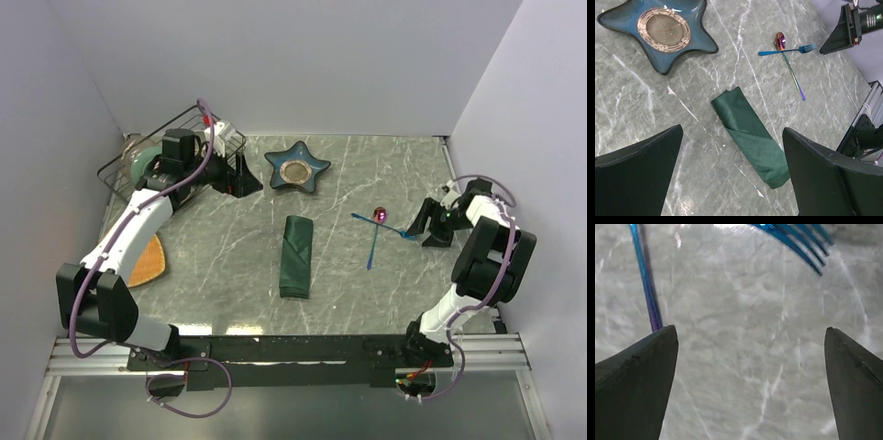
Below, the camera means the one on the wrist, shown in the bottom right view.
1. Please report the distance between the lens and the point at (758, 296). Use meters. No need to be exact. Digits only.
0.20
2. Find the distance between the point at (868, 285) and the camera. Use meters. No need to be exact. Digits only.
0.16
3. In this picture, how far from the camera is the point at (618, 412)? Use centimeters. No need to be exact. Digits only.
10
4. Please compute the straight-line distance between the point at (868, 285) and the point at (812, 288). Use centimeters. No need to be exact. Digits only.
3
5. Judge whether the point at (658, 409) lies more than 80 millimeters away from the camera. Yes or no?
Yes.
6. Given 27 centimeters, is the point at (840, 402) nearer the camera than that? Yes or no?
Yes.
